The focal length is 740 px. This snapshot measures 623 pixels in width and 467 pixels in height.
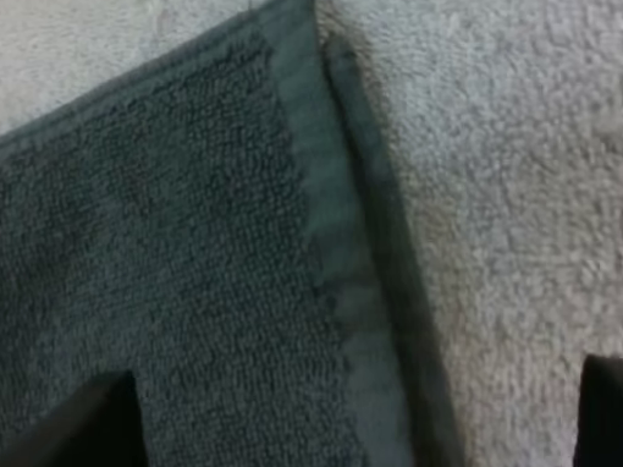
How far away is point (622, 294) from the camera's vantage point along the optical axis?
129mm

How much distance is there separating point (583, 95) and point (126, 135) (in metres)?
0.110

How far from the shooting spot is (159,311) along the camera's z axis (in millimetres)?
186

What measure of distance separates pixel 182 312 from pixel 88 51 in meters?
0.073

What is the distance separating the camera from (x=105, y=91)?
19.1 cm

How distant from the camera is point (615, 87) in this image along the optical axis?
0.421ft

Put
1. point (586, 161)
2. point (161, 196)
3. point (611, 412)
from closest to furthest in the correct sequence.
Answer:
1. point (611, 412)
2. point (586, 161)
3. point (161, 196)

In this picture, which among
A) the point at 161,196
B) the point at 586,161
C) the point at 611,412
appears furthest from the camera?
the point at 161,196

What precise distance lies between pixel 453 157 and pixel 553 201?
0.021m

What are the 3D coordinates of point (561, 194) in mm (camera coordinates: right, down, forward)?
(44, -7, 131)

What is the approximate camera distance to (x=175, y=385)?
0.605 feet

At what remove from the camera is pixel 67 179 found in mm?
201

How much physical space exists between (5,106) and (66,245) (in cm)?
4.4

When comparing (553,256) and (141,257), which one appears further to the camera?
(141,257)

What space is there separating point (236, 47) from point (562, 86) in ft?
0.240

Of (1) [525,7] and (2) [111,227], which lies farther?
(2) [111,227]

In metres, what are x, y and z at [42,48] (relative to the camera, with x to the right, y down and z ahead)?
(-0.072, -0.050, 0.202)

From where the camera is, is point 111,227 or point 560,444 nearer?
point 560,444

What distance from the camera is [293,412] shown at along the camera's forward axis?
0.168 m

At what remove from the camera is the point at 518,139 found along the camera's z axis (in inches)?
5.27

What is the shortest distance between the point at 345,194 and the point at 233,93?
0.037 m

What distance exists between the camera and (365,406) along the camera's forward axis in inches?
6.21

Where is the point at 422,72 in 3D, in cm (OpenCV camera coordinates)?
(2.2, -3.2, 14.8)
